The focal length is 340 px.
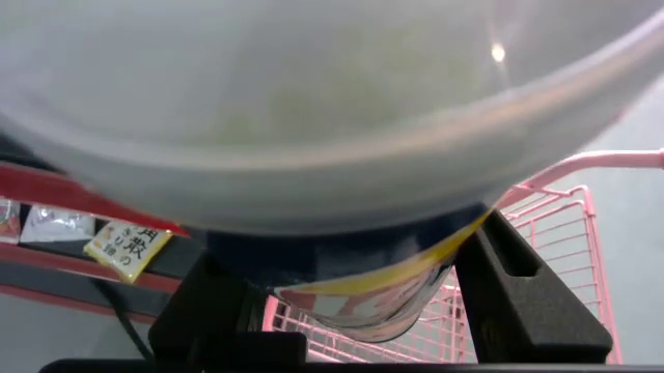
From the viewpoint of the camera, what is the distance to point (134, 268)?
2.141 ft

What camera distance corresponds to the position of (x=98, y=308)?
1.062 m

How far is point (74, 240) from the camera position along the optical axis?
681 millimetres

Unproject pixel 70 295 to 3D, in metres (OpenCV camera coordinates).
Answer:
(-0.773, 0.322, 1.011)

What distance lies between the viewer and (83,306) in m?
1.059

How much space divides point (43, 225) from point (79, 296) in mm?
452

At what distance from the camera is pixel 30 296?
1045mm

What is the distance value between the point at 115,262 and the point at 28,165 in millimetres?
400

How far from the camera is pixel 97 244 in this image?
66.7cm

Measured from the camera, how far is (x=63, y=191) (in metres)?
0.322

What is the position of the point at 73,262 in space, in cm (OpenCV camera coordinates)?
(-51.5, 15.0, 68.1)

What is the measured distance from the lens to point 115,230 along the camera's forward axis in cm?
68.1

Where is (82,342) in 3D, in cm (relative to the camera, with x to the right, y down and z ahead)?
(-75.4, 47.2, 103.6)

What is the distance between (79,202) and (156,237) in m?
0.375

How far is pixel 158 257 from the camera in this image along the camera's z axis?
68.8 cm
